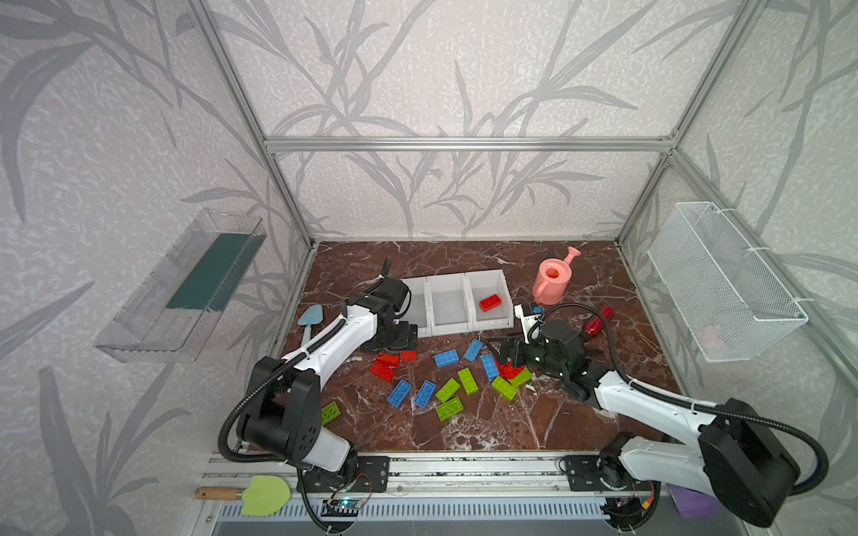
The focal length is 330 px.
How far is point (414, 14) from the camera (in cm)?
74.3
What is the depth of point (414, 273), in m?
1.136
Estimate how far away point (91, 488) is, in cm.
52.6
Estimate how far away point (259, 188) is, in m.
0.984
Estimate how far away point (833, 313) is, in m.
0.589
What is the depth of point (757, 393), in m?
0.733
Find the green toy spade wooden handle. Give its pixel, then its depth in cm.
(263, 496), 72.3 cm
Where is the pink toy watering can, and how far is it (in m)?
(550, 283), 0.972 m
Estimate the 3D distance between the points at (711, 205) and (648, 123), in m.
0.299
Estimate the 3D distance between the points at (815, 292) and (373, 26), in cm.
106.1
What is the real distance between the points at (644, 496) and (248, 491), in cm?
87.2
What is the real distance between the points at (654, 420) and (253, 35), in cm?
112.8
